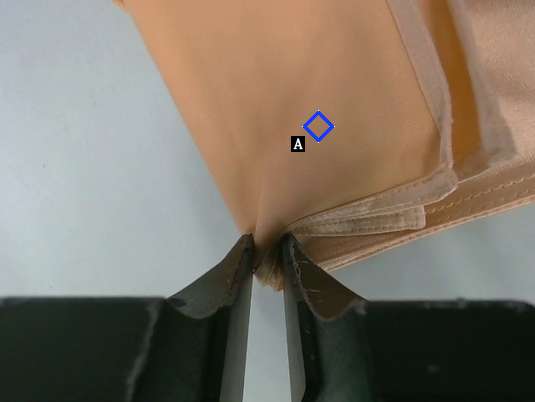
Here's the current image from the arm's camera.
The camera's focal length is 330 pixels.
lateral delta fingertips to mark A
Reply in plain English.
Lining my fingers up with mark A takes a sideways move of 1.9 cm to the right.
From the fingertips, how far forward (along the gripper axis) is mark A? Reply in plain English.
To be level with mark A, the gripper must still advance 1.3 cm.
